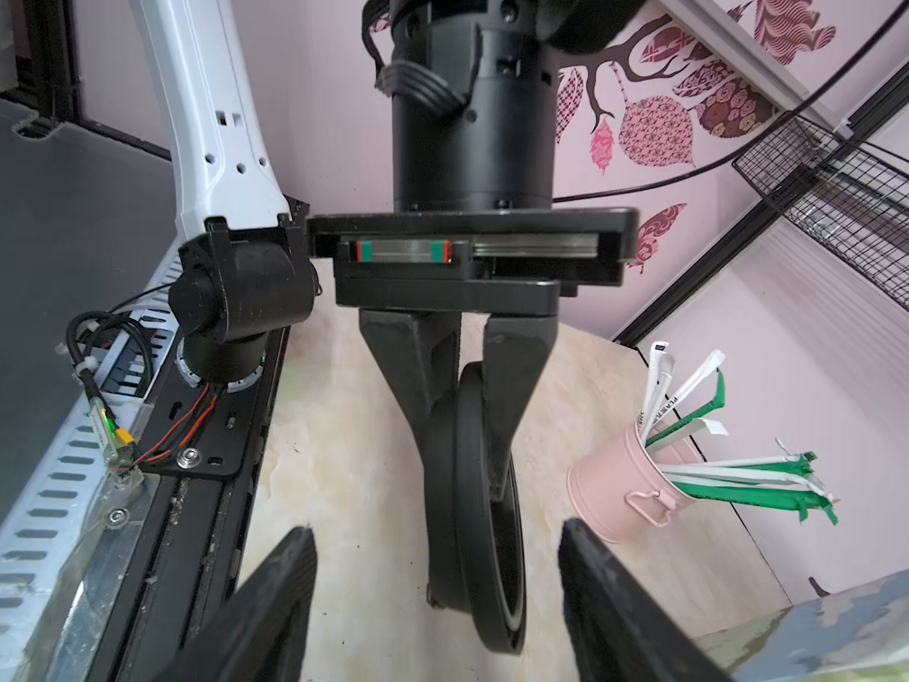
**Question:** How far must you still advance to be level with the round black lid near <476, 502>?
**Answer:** About 0.6 inches.

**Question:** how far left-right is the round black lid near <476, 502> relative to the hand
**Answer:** 0.5 inches right.

